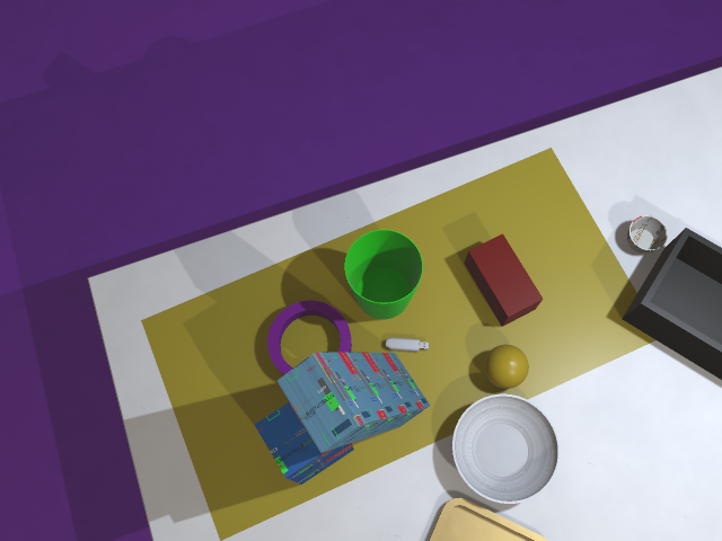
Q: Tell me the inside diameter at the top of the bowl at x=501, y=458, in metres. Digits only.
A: 0.12
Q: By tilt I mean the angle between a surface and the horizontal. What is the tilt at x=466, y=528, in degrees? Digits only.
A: 0
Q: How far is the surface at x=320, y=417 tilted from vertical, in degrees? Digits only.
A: 69
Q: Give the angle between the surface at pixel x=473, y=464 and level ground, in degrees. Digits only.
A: 40
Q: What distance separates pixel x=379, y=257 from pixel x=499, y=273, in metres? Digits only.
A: 0.15
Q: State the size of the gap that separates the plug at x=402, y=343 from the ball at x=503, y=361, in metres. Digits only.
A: 0.07
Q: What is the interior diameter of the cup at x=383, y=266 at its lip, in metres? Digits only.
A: 0.09
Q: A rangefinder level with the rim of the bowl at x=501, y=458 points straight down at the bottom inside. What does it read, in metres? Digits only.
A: 0.03
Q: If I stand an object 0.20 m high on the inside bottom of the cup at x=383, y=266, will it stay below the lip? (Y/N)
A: N
